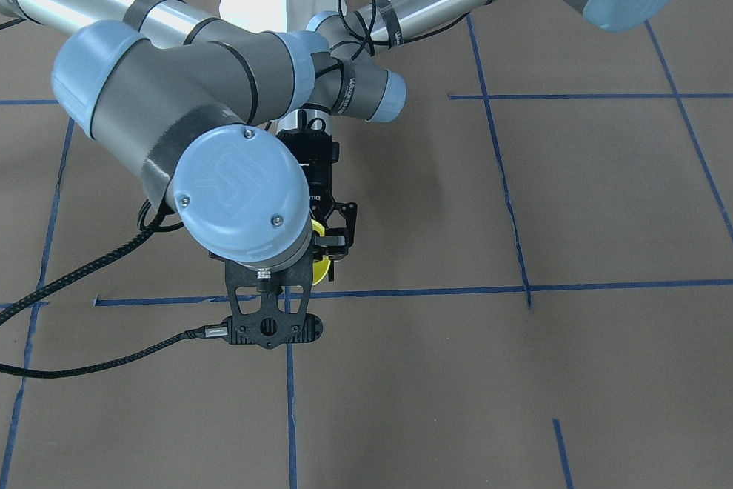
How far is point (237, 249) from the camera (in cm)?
29.9
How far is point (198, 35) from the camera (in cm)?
43.1
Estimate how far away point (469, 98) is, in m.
1.02
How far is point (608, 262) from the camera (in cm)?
88.3
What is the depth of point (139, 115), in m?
0.32
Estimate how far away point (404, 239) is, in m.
0.89
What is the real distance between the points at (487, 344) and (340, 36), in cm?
53.3
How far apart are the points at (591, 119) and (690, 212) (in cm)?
24.6
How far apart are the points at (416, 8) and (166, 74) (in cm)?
57.5
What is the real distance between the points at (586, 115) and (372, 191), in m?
0.47
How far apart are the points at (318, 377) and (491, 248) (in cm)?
37.3
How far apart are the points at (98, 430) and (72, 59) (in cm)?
60.1
